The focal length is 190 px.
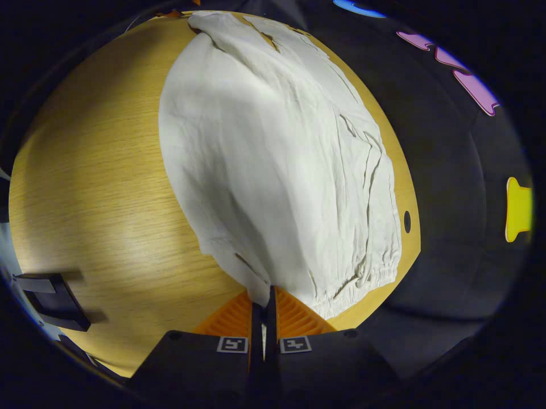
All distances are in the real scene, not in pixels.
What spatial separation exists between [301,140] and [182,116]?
4.19 inches

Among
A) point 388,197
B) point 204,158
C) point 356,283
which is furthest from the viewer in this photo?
point 388,197

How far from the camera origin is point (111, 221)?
0.080 meters

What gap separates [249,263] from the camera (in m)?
0.122

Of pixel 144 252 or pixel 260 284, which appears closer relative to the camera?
pixel 144 252

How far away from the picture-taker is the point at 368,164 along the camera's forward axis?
23.7 cm

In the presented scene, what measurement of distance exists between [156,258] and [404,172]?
53.0 centimetres

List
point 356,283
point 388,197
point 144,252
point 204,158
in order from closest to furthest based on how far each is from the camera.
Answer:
point 144,252, point 204,158, point 356,283, point 388,197

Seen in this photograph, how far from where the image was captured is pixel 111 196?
0.269 feet

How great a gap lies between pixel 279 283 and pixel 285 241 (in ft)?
0.124

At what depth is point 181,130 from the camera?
110mm

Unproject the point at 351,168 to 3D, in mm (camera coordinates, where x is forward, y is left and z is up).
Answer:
(200, -95, 49)

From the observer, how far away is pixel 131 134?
92mm

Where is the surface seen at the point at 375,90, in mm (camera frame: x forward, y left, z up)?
(412, -348, 427)

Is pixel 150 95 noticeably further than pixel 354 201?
No

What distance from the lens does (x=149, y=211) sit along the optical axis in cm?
9.6

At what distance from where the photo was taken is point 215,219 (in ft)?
0.374

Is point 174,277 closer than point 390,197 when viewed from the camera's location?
Yes

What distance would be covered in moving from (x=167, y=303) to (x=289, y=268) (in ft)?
0.313

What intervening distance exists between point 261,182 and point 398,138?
0.543 meters

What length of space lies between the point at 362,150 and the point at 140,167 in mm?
264

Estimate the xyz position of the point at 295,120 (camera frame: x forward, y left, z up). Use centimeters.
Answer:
(16.1, -2.3, 9.3)

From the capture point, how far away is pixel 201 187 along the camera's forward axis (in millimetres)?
114
